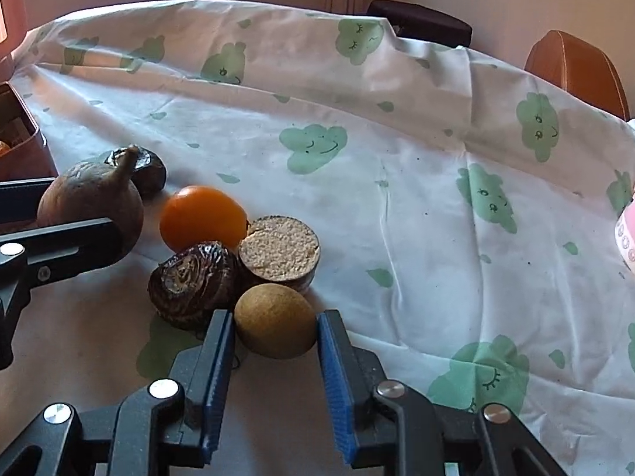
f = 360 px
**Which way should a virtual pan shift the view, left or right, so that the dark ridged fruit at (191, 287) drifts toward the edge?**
Right

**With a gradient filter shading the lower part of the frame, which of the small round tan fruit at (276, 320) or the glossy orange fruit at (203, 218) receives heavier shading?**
The small round tan fruit

